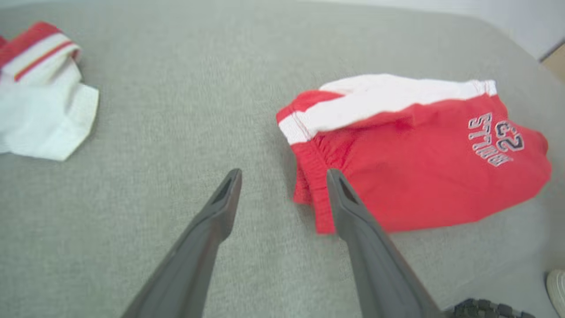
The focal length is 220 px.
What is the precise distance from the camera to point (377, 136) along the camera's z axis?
20.1 cm

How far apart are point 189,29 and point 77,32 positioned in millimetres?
125

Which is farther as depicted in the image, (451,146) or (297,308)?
(451,146)

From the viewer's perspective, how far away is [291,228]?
17.1 centimetres

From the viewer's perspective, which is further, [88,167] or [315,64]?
[315,64]

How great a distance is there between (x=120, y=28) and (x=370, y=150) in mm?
309

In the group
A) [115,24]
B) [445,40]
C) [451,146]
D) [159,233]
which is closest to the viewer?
[159,233]

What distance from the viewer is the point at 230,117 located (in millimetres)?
199

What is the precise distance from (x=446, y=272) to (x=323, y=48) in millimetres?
278

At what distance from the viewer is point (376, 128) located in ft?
0.670

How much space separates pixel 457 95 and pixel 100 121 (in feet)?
1.253

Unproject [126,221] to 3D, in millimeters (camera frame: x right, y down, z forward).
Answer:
(-110, 49, 151)

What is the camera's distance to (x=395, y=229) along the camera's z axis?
0.586 ft

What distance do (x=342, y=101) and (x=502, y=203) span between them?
0.191m

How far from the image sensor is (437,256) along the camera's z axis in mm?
194

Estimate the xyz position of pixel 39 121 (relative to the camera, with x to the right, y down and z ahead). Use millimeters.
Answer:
(-175, -22, 147)

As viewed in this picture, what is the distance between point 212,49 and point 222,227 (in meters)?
0.224

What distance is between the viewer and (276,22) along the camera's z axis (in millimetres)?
295

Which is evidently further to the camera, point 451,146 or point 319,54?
point 319,54

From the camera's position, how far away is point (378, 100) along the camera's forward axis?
8.02 inches

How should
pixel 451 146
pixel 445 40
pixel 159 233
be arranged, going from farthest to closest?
1. pixel 445 40
2. pixel 451 146
3. pixel 159 233

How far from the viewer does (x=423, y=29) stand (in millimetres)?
369

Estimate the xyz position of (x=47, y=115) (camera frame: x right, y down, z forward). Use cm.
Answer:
(-16.9, -2.7, 14.8)
